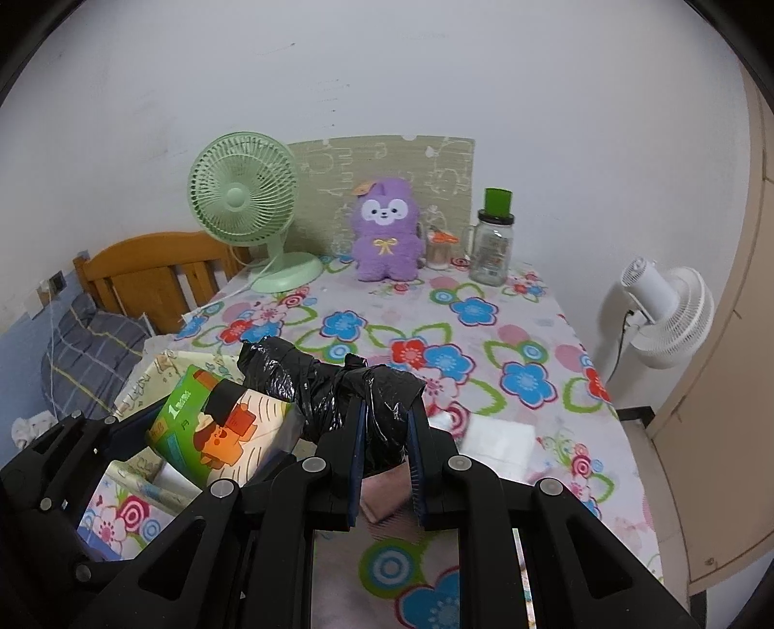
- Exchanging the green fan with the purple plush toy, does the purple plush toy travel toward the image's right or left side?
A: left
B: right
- A
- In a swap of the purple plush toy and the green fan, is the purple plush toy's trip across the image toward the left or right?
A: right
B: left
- B
